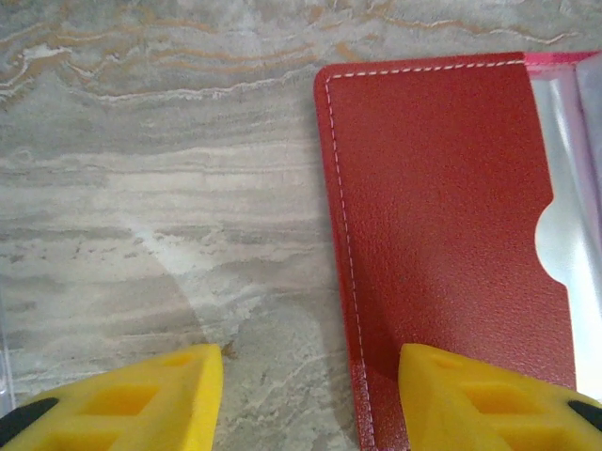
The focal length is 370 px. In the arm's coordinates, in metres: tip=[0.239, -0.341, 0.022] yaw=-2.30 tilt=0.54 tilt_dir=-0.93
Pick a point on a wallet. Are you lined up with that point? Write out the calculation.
Wallet: at (437, 171)
Going straight down, the gripper lands at: (308, 359)
Offset right in the image ≈ 0.034 m
Offset up in the image ≈ 0.049 m
Image right, in the arm's axes = (cos(yaw), sin(yaw)) = (cos(-2.30), sin(-2.30)) = (-0.666, -0.746)
Image up, in the arm's axes = (-sin(yaw), cos(yaw)) = (0.746, -0.666)
Move = offset right × image right + offset up × image up = 0.034 × (-0.666, -0.746) + 0.049 × (0.746, -0.666) = (0.014, -0.058) m
New position = tip + move = (0.239, -0.341) + (0.014, -0.058) = (0.253, -0.399) m
Distance to move = √(0.014² + (-0.058)²) = 0.060 m
Lined up (within 0.02 m)? 0.060 ≥ 0.02, so no
